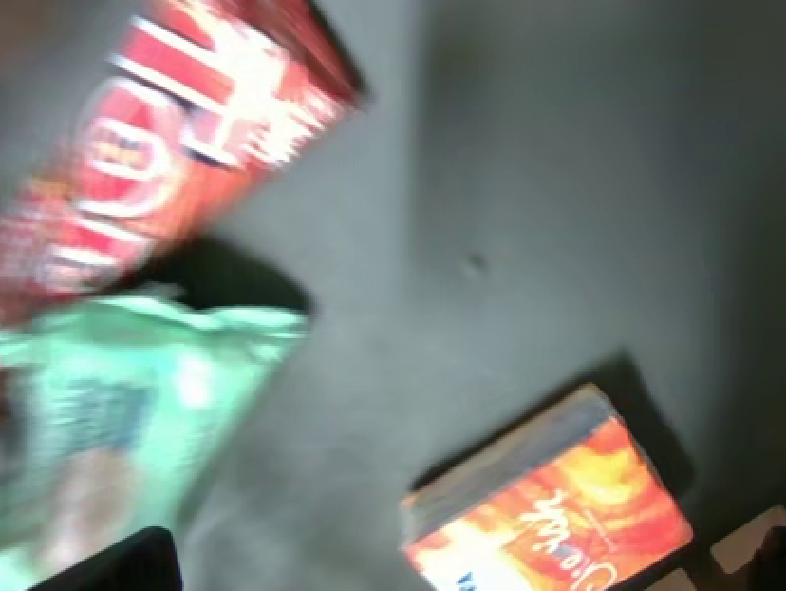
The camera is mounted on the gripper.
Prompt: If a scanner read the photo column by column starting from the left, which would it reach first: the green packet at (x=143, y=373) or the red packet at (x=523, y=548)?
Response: the green packet

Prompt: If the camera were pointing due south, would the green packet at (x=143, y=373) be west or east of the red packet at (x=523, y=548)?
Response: east

